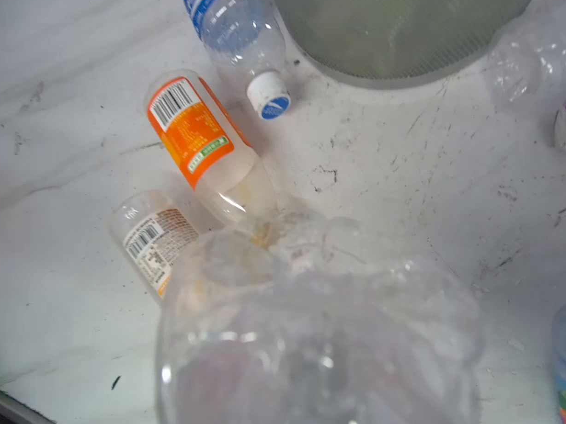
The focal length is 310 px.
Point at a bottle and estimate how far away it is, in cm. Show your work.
Location: (228, 8)
Edge pixels: (203, 44), (272, 13)
Span in pixels = √((272 - 203)² + (44 - 13)²) = 76 px
Real span ≈ 6.2 cm
Distance from the camera = focal length × real span / span in pixels = 310 × 6.2 / 76 = 25.3 cm
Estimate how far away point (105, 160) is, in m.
0.331
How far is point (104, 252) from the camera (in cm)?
31.1
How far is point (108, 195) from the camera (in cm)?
32.2
